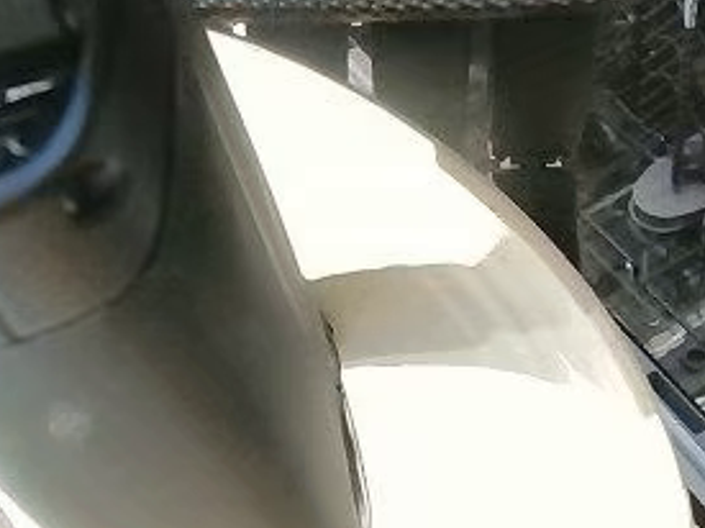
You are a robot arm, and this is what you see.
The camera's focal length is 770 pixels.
**Question:** Which object, the point at x=193, y=452 or the point at x=626, y=378, has more distance to the camera? Answer in JSON.
**Answer:** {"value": "point at x=626, y=378"}

**Question:** Is the camera more than 0.18 m away from the point at x=603, y=416? Answer in JSON.
**Answer:** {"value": false}

**Question:** Need depth of the point at x=49, y=234 from the camera. Give it in m. Roughly is fine. Answer in JSON.
**Answer:** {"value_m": 0.05}

**Question:** dist the point at x=567, y=137 to the point at x=321, y=521 (m)? Roughly is fine. Answer in JSON.
**Answer:** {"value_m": 0.07}

